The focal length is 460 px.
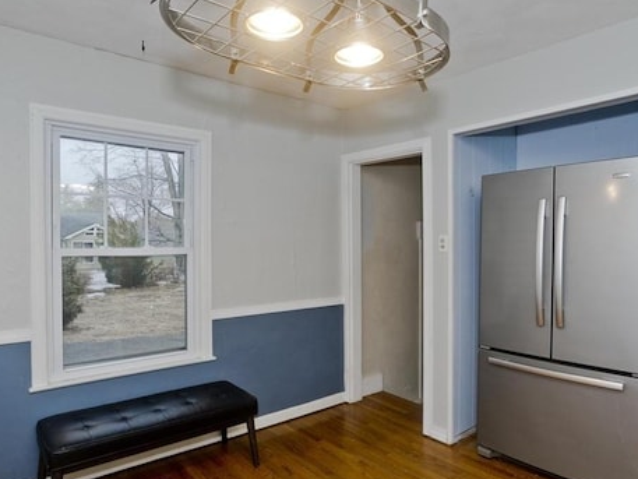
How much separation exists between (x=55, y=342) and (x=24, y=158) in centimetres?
100

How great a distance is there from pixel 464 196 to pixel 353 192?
99cm

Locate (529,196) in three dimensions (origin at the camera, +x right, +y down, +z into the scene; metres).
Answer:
(1.20, -0.25, 2.66)

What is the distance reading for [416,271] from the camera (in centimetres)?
448

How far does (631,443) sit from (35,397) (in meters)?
3.05

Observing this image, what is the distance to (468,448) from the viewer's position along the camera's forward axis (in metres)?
3.03

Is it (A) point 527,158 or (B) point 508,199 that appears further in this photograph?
(A) point 527,158

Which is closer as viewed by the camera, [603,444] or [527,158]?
[603,444]

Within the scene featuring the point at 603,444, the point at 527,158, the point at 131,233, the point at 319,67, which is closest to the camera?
the point at 319,67

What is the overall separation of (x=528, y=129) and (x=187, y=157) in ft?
7.81

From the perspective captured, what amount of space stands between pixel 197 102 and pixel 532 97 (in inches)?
80.9

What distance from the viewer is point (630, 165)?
2.28 meters

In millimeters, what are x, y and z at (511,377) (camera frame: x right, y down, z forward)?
(1138, 817, 2736)

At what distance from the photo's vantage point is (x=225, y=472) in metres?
2.72

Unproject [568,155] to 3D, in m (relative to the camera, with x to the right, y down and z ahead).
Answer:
(1.67, -0.56, 3.13)

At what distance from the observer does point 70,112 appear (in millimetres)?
2546

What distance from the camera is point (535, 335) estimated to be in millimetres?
2627

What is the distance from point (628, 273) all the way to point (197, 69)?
2.70m

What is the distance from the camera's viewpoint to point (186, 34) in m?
1.34

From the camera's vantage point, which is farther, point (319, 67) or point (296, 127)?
point (296, 127)

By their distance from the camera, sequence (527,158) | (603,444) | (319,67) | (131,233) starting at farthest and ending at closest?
(527,158), (131,233), (603,444), (319,67)

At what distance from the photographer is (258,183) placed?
3.34 metres

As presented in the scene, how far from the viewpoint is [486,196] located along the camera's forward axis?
2.89m
